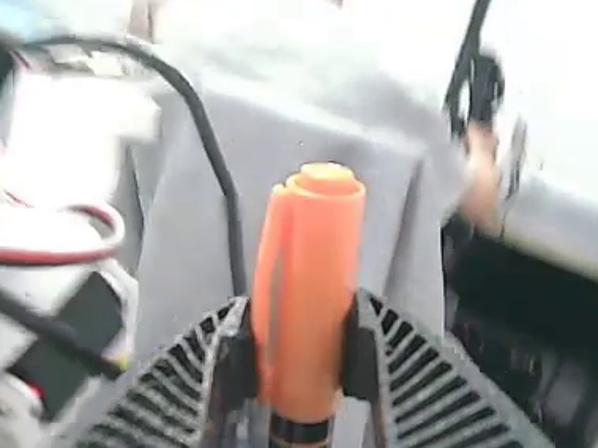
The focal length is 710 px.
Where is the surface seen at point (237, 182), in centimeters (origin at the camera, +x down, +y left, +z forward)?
(-4.4, 6.4, 75.2)

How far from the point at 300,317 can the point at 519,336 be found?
1612mm

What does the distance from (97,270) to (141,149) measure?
2.116 ft

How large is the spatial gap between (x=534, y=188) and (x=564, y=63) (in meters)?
0.33

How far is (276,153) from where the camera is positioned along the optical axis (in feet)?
2.41

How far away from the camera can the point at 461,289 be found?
65.02 inches

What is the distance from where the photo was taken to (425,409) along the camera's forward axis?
0.10 m

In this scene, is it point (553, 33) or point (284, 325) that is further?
point (553, 33)

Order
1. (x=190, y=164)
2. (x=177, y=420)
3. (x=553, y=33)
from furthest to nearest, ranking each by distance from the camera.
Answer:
1. (x=553, y=33)
2. (x=190, y=164)
3. (x=177, y=420)

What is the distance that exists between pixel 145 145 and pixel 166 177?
53 mm

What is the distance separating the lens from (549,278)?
156.9 centimetres

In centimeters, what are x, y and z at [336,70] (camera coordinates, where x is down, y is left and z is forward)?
(-17.6, -4.3, 81.1)

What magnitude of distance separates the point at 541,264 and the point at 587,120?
434 mm

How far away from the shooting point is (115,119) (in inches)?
30.54

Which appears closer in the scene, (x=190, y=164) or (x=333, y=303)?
(x=333, y=303)

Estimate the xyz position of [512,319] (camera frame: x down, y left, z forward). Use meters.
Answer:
(0.219, -0.489, 1.628)

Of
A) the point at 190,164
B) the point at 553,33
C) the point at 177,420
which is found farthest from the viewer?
the point at 553,33

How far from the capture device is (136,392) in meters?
0.10

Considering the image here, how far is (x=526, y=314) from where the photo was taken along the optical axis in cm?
161.2

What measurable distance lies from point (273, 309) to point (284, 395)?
0.052 ft

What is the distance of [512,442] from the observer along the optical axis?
90 millimetres

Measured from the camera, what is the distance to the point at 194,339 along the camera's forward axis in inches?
4.59

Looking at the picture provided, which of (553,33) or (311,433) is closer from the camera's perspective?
(311,433)
